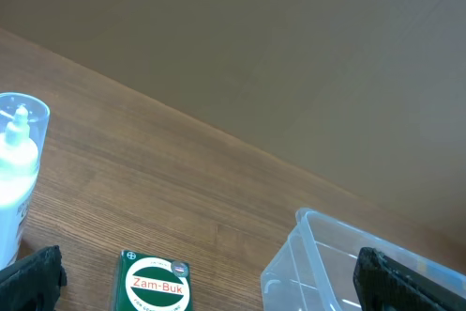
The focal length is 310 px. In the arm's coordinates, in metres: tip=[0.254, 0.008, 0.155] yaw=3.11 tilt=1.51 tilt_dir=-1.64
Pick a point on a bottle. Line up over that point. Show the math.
Bottle: pixel (7, 172)
Where the gripper would land: below the picture
Offset right in the picture ≈ -0.090 m
Offset up in the picture ≈ 0.067 m
Picture right, in the arm's axes = (cos(yaw), sin(yaw)) = (cos(3.11), sin(3.11)) = (-1.000, 0.032)
Picture up, in the arm's axes = (-sin(yaw), cos(yaw)) = (-0.032, -1.000)
Move = offset right * picture right + offset up * picture up = -0.090 * (-1.000, 0.032) + 0.067 * (-0.032, -1.000) = (0.088, -0.070) m
New position = tip + move = (0.254, 0.008) + (0.088, -0.070) = (0.342, -0.062) m
Length of the move = sqrt(0.088^2 + (-0.070)^2) = 0.112 m
Lined up before moving (within 0.02 m)? 0.112 >= 0.02, so no
